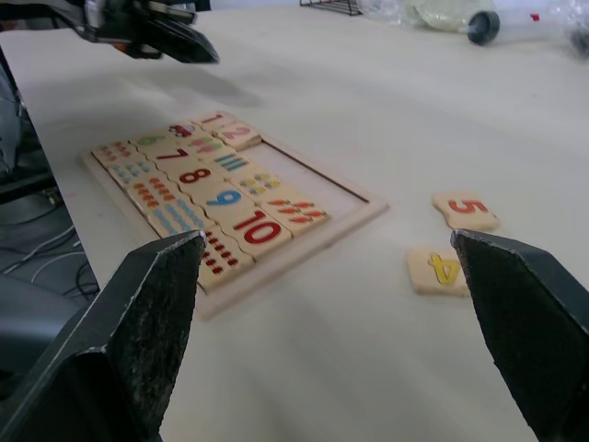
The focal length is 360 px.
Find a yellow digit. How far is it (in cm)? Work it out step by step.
Pixel: (446, 269)
Endpoints: (433, 266), (457, 275)
Size in pixels = √((457 - 433)² + (275 - 266)²) = 26 px
Real size ≈ 1.2 cm
Depth = focal length × real size / size in pixels = 360 × 1.2 / 26 = 16.6 cm
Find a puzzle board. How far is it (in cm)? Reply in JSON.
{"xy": [269, 207], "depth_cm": 21.5}
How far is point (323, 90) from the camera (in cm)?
38.8
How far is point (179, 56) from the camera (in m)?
0.330
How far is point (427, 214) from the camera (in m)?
0.215
